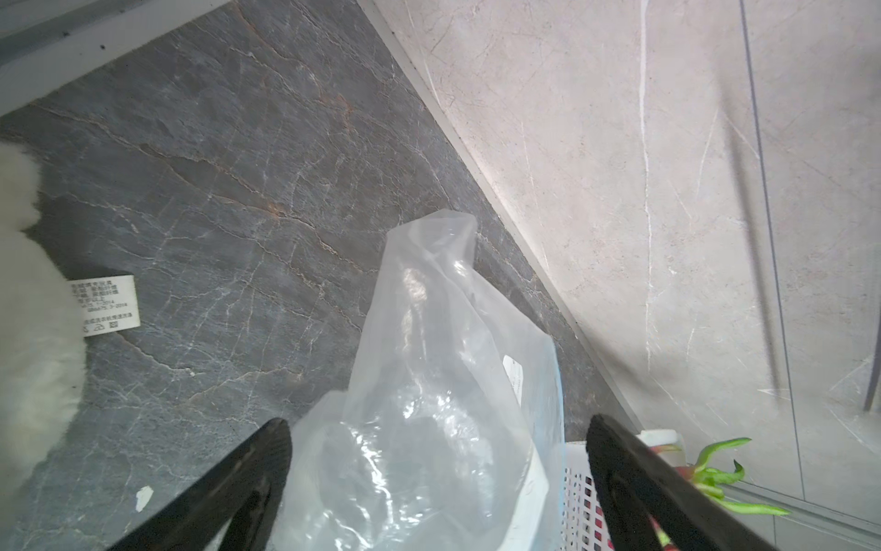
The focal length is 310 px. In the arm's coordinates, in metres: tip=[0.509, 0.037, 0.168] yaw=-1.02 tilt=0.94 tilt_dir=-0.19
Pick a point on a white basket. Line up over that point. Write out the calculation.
White basket: at (585, 532)
Going straight down, the gripper lands at: (284, 375)
Error right in the image: about 0.297 m
Error up in the image: about -0.176 m
Image right, in the arm's axes = (cos(yaw), sin(yaw)) = (cos(-1.02), sin(-1.02)) = (0.523, -0.852)
Image up, in the arm's axes = (-sin(yaw), cos(yaw)) = (0.852, 0.523)
Move = error right * image right + error up * image up = 0.297 * (0.523, -0.852) + (-0.176) * (0.852, 0.523) = (0.005, -0.345) m
Goal = tip + move = (0.509, 0.037) + (0.005, -0.345) = (0.514, -0.308) m
Length of the move = sqrt(0.005^2 + (-0.345)^2) = 0.345 m
Lined up before the move (within 0.02 m)? 0.345 >= 0.02, so no
